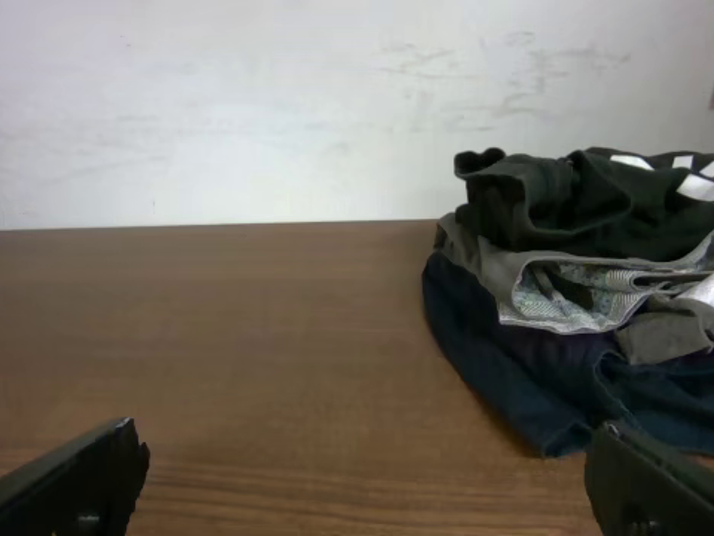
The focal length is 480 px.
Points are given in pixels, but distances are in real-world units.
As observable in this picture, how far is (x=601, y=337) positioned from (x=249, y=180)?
1.526 feet

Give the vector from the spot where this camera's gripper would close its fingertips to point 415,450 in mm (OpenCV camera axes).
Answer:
(36, 82, 212)

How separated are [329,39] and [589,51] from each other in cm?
28.4

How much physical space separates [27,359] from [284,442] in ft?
0.862

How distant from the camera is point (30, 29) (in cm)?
56.3

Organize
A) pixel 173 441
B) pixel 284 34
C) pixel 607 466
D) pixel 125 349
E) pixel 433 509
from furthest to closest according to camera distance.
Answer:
pixel 284 34 → pixel 125 349 → pixel 173 441 → pixel 433 509 → pixel 607 466

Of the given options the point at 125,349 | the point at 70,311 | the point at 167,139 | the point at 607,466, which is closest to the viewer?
the point at 607,466

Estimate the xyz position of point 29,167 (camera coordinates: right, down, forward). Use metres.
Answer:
(-0.440, -0.135, 0.649)

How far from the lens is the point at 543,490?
27.5 centimetres

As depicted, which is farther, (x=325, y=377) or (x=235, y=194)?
(x=235, y=194)

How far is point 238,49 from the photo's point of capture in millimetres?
550

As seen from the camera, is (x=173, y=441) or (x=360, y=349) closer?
(x=173, y=441)

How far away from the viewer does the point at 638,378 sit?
11.34 inches

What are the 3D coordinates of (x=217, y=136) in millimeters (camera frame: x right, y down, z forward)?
(-173, -164, 602)

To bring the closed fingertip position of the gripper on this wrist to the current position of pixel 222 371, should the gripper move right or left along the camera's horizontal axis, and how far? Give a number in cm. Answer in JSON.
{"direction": "left", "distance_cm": 10.9}

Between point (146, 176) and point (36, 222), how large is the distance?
0.195m

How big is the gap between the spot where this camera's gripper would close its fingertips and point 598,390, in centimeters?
24.1

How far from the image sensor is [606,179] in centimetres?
28.6

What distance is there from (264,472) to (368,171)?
0.398 m

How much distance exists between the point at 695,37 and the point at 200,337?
0.585m

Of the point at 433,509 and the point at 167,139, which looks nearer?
the point at 433,509

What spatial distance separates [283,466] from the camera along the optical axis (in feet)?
0.996

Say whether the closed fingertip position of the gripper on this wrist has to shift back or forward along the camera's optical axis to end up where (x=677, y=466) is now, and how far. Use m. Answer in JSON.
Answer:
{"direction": "back", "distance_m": 0.025}

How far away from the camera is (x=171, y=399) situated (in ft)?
1.196

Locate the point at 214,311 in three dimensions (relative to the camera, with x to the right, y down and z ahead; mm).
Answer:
(-137, 42, 467)

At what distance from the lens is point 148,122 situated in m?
0.602

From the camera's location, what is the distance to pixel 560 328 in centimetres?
30.7
